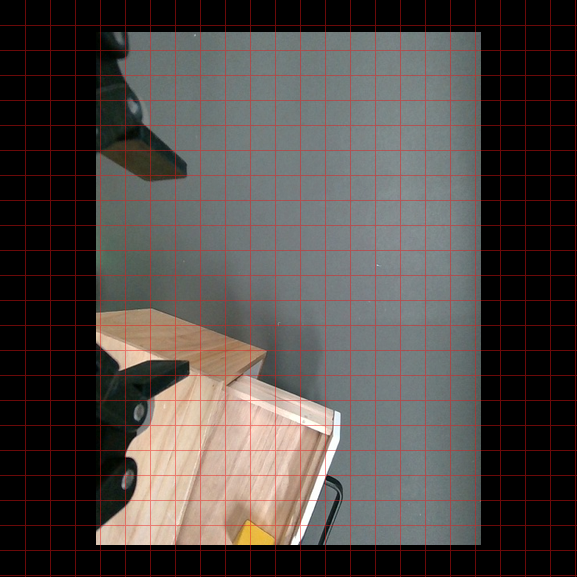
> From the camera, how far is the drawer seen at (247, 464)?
Estimated at 44.6 cm.
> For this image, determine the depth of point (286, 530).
Approximately 40.5 cm.
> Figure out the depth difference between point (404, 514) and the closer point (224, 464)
Depth difference is 7.1 cm.
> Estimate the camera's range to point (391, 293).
Approximately 53.1 cm.
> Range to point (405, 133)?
It's 52.7 cm away.
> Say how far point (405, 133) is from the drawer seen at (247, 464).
Approximately 58.9 cm.
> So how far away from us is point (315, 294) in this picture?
Around 56.1 cm.
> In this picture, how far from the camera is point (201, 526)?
About 45.8 cm from the camera.
